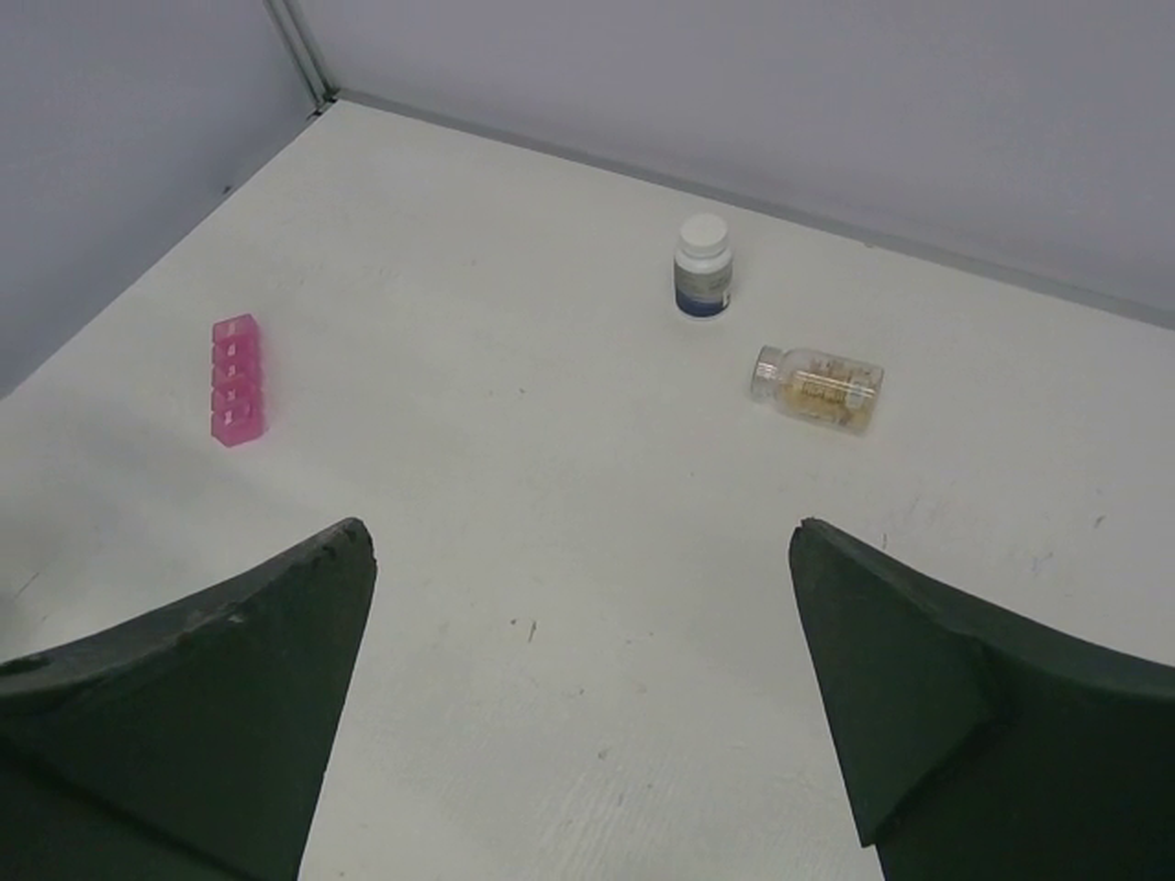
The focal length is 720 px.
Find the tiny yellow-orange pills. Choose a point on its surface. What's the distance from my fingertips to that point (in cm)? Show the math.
Where the fingertips would meet: pixel (583, 530), depth: about 14.9 cm
Tiny yellow-orange pills: pixel (823, 386), depth: about 55.3 cm
Ahead = object depth - fingertip depth = 55.3 - 14.9 = 40.4 cm
Right of the fingertips: about 18.2 cm
Down from the fingertips: about -6.4 cm
Distance = sqrt(ahead^2 + right^2 + down^2) = sqrt(40.4^2 + 18.2^2 + (-6.4)^2) = 44.8 cm
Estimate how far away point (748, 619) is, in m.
0.503
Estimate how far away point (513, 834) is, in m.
0.451
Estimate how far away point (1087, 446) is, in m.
0.538
